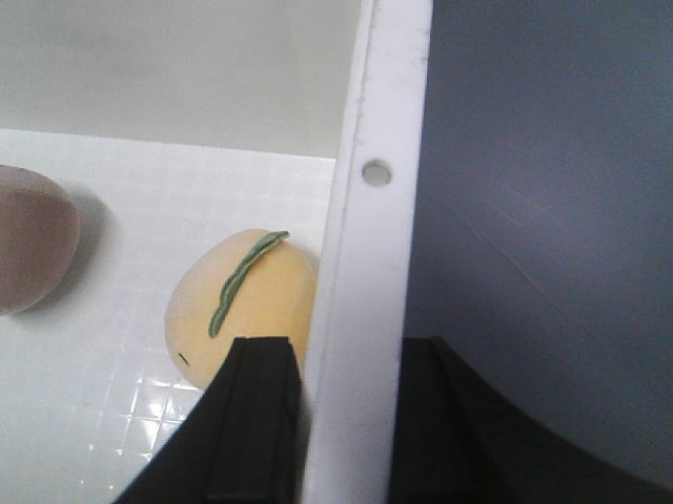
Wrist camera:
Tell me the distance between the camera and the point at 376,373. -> The depth is 0.081 metres.
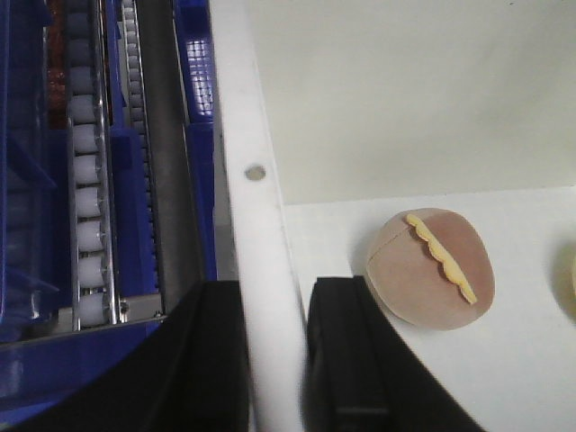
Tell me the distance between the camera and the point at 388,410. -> The depth is 0.069 metres.
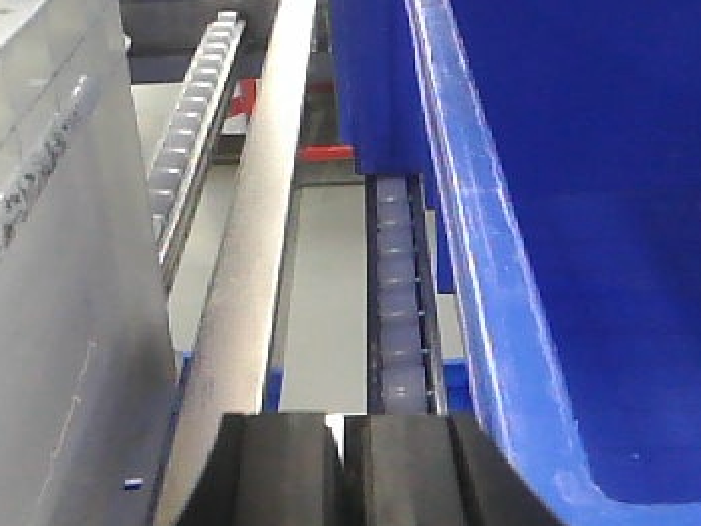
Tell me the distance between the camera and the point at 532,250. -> The depth is 0.597 metres.
